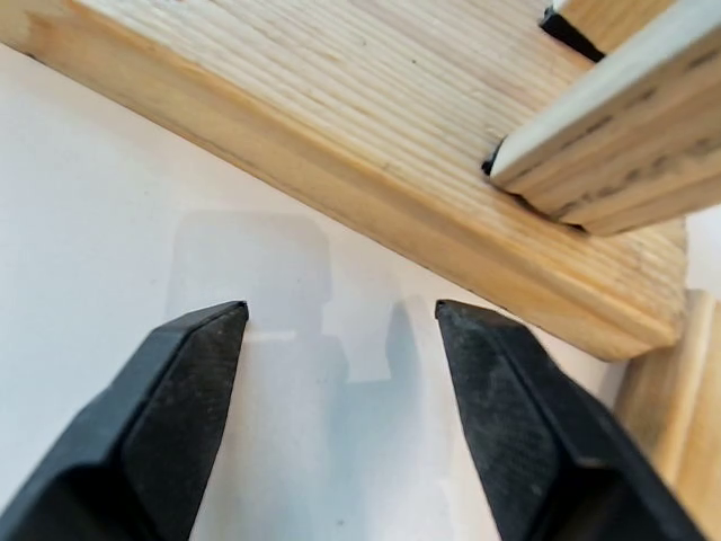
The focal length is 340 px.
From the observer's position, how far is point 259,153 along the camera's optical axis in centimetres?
10.7

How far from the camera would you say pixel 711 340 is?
0.366 ft

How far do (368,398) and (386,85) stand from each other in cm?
9.5

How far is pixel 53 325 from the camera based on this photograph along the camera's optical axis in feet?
0.305

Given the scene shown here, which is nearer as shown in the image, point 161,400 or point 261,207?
point 161,400

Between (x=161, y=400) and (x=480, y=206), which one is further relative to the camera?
(x=480, y=206)

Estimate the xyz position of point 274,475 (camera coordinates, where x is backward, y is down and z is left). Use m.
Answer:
(-0.094, 0.050, 0.022)

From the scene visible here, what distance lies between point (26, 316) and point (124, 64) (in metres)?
0.074

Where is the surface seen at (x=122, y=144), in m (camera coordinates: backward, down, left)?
(-0.111, -0.047, 0.075)

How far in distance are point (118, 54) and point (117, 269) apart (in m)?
0.059

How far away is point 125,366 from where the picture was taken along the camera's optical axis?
6.3cm

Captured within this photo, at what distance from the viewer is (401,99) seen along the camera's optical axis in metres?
0.103

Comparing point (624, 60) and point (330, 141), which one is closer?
point (624, 60)

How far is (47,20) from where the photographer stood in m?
0.091

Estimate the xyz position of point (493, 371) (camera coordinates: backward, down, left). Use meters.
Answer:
(-0.068, 0.016, -0.028)

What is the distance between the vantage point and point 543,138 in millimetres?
83

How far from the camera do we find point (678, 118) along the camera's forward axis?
0.215 feet

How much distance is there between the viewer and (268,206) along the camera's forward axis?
11.7 cm

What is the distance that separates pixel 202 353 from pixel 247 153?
6.7cm

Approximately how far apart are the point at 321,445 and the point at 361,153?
83 millimetres

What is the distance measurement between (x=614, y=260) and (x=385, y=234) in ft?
0.236
